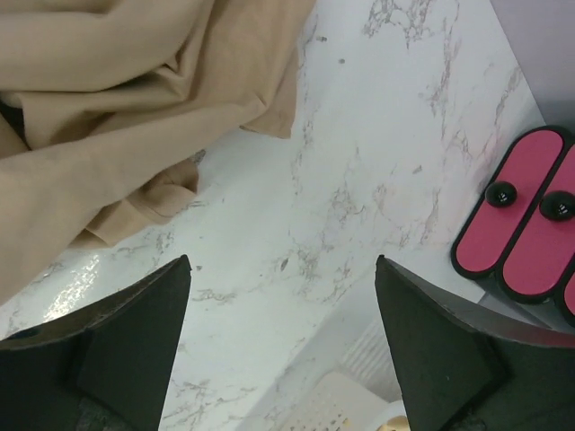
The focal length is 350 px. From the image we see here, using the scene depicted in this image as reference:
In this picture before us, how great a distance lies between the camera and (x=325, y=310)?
14.64 inches

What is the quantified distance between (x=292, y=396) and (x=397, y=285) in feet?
1.04

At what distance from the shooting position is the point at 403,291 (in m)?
0.11

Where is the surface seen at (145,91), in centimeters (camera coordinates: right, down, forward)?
(-8.1, -7.2, 20.1)

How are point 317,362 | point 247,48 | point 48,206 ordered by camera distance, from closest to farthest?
point 48,206
point 247,48
point 317,362

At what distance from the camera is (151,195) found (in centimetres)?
24.3

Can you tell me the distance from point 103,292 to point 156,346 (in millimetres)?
199

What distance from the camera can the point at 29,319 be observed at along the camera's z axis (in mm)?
262

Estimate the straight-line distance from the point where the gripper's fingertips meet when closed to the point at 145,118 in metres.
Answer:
0.13

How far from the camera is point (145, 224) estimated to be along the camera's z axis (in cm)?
23.6

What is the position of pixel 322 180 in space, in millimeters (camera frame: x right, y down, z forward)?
(35, -34, 333)

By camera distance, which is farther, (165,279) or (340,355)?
(340,355)

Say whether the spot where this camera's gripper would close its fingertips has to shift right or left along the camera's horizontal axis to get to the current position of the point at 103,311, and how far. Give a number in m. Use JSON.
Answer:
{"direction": "left", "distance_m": 0.045}

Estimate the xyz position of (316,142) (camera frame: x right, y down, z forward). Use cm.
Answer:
(2.8, -6.8, 32.0)

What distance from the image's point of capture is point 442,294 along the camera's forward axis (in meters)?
0.10

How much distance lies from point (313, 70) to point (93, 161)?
203mm

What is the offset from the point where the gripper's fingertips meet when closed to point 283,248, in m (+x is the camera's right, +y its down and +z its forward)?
(0.000, 0.009, 0.184)

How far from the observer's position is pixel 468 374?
0.07 metres

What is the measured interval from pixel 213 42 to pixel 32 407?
0.691 feet

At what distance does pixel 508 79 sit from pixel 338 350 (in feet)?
1.19

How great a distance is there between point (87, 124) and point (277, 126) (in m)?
0.12

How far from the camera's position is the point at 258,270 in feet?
1.08

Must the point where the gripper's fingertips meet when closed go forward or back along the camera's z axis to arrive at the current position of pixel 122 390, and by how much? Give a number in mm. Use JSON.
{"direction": "back", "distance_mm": 61}

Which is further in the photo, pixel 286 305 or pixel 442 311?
pixel 286 305

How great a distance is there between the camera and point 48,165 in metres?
0.16

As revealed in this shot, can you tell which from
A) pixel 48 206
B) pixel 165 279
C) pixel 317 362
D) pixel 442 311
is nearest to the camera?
pixel 442 311

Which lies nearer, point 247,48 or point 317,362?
point 247,48
